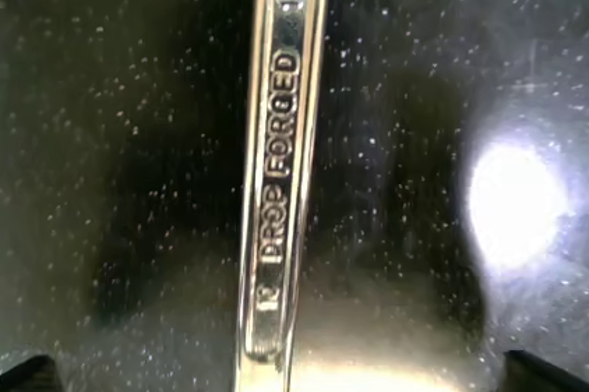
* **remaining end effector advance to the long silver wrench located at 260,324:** 0.9 cm
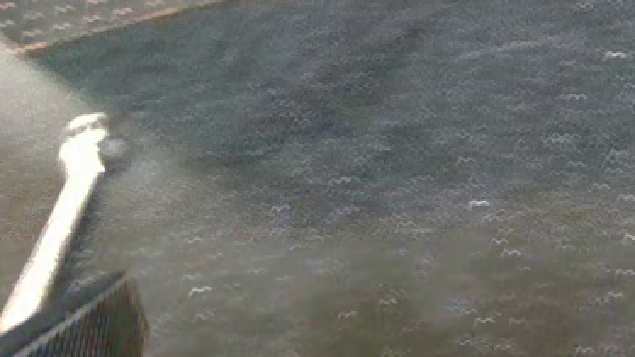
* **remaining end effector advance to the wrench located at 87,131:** 20.7 cm
